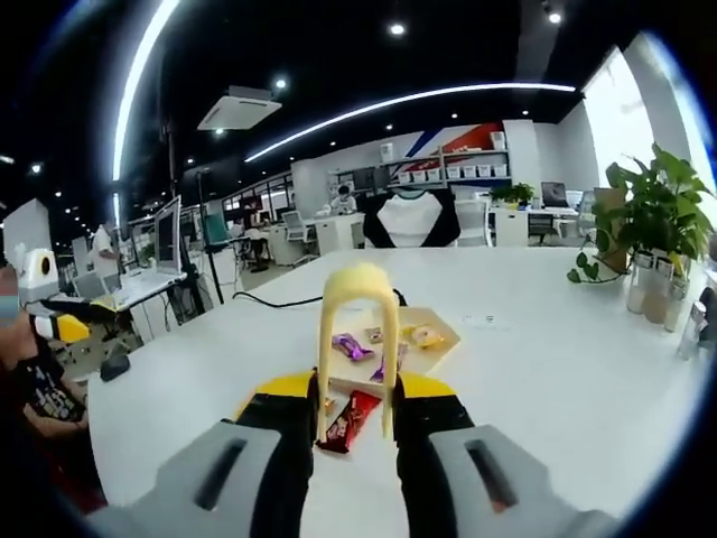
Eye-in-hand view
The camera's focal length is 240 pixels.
Compute the depth of the point at (425, 224) in camera coordinates. In meters, please. Format: JSON
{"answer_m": 1.05}
From where this photo was taken, how far away is the point at (527, 200) in meters? Format: JSON
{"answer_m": 2.12}
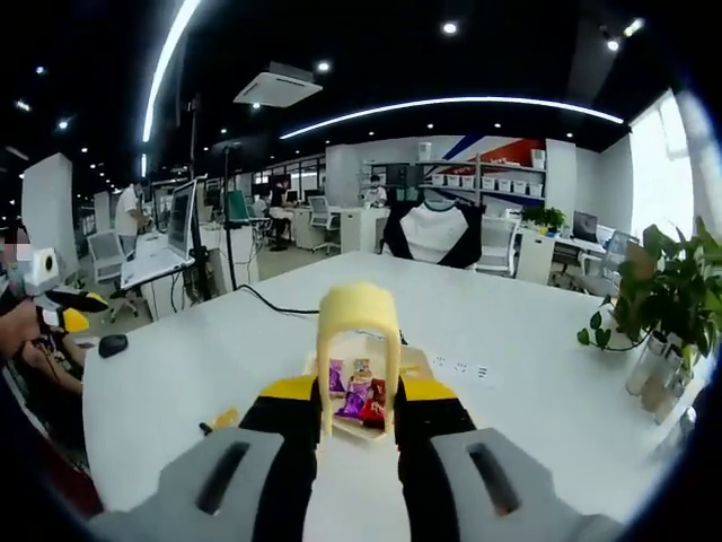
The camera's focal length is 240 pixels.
Compute the depth of the point at (543, 217) in camera coordinates. In meters, please. Format: JSON
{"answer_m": 2.17}
From where this photo was taken, how far away is the point at (420, 146) in meters? Format: JSON
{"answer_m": 4.51}
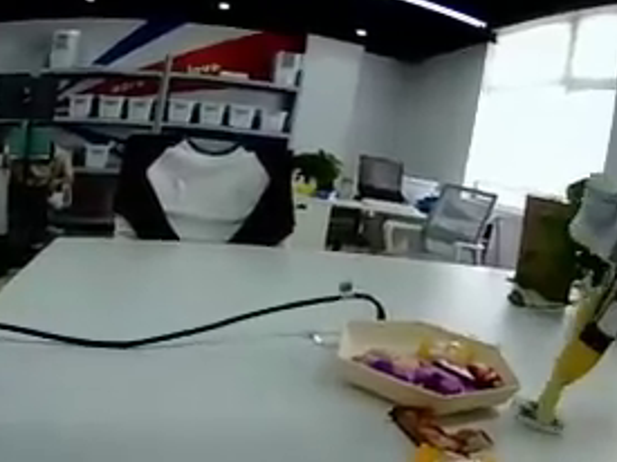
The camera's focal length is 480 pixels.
Compute the depth of the point at (122, 384) in camera coordinates. In meters, please. Format: JSON
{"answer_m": 0.40}
From where this photo was taken, how far away is the point at (434, 205) in meters? Format: JSON
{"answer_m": 3.10}
